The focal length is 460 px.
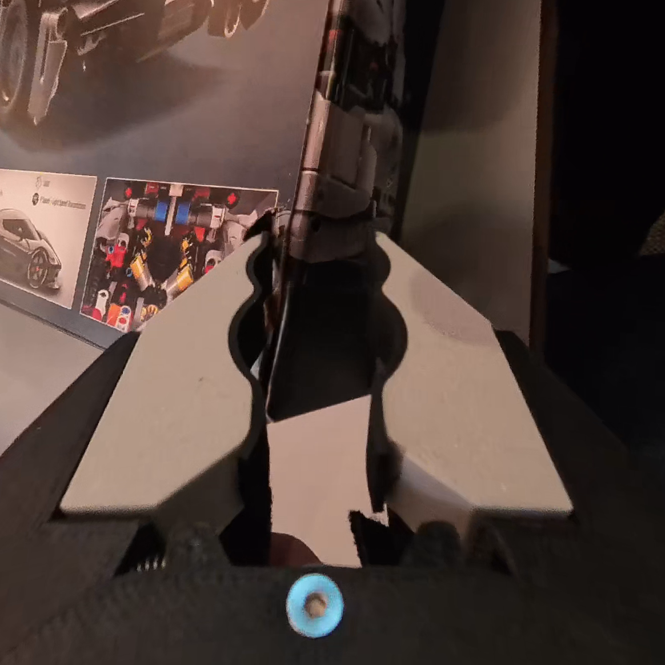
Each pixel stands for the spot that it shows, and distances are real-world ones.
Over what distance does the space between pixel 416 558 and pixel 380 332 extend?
2.07 inches

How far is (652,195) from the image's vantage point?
1.671 feet

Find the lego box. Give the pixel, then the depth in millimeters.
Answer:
(138, 23), 173 millimeters

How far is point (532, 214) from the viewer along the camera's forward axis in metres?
0.16

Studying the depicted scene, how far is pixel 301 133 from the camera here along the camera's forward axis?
0.13m

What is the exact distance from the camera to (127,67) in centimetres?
17.6

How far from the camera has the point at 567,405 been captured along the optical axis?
80 millimetres

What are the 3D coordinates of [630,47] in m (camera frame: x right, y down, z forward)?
(0.215, -0.208, 0.321)

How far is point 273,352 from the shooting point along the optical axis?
5.32 inches

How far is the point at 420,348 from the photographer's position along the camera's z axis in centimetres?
9.1

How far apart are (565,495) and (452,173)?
140mm

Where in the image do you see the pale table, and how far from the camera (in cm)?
[8, 379], 38.2 cm

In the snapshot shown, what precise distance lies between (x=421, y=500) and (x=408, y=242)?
135 mm

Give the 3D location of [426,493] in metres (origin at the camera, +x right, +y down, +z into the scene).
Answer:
(0.013, 0.023, 0.070)

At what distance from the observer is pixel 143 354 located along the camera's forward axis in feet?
0.29
